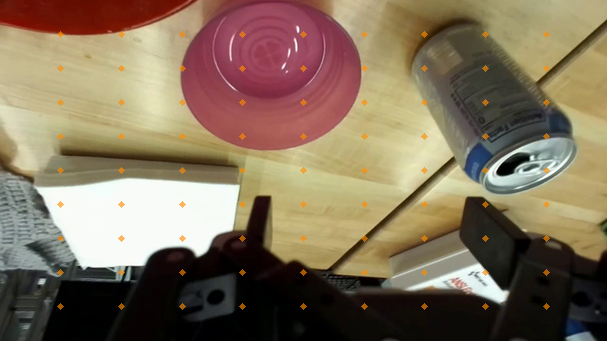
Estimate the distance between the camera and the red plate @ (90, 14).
~19.9 cm
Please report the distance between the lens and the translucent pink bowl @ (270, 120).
~28.6 cm
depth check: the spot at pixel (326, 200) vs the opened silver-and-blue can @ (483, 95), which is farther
the spot at pixel (326, 200)
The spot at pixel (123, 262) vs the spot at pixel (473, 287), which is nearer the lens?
the spot at pixel (123, 262)
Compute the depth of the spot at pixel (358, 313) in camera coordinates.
~7.5 cm
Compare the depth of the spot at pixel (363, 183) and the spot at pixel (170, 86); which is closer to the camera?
the spot at pixel (170, 86)
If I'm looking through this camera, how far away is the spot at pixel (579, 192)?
~48.3 cm
